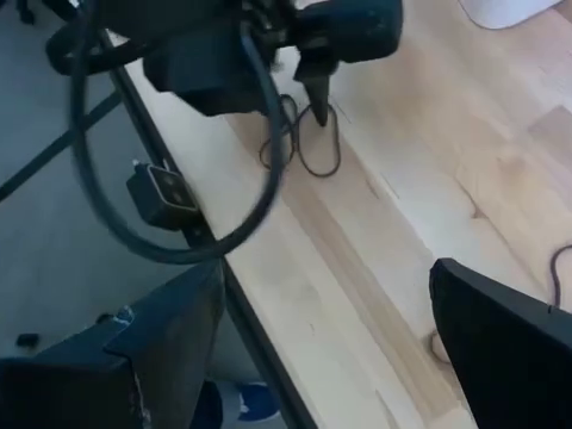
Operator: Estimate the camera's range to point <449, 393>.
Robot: Estimated at 26 cm.
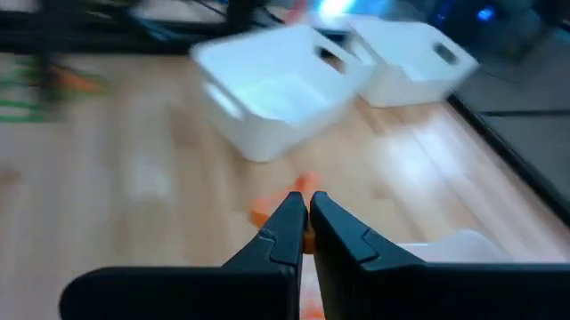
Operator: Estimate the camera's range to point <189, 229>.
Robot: Estimated at 28 cm.
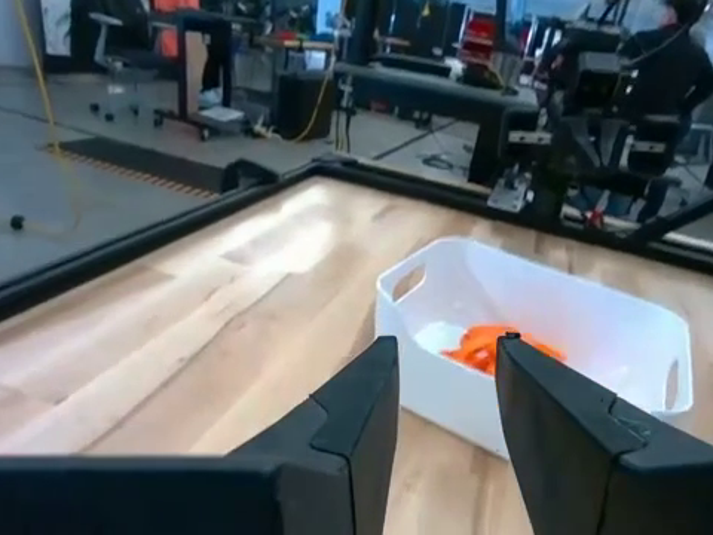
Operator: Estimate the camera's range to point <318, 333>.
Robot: Estimated at 40 cm.
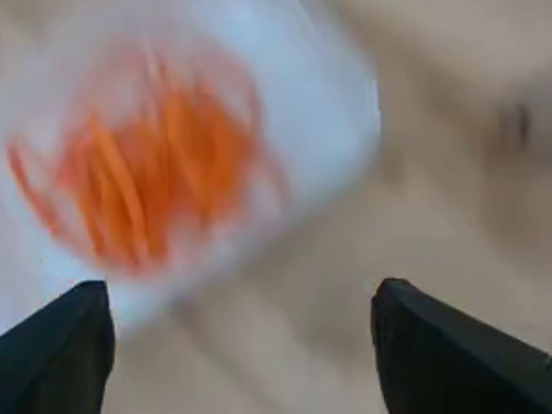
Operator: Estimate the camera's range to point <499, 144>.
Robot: Estimated at 30 cm.
